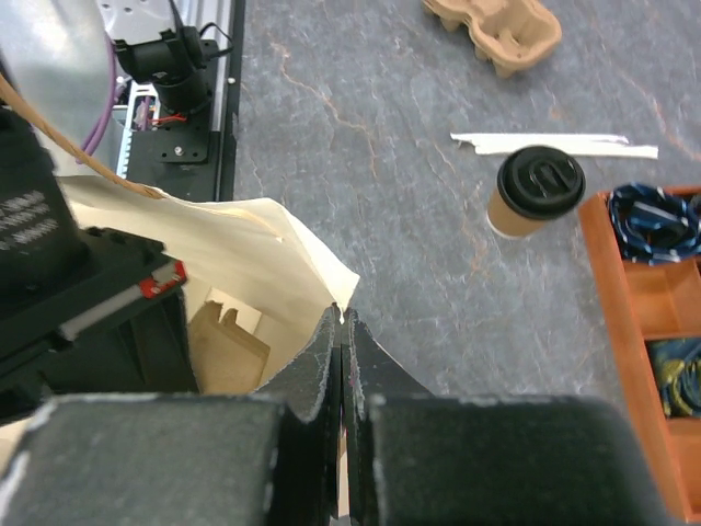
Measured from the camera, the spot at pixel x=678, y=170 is 0.566 metres away.
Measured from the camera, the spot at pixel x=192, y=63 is 0.495 metres away.
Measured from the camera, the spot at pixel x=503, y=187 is 0.453 metres away.
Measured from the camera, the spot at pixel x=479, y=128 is 0.582 metres away.
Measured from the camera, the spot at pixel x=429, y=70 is 0.610 metres away.
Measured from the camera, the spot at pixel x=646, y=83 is 0.609 metres away.
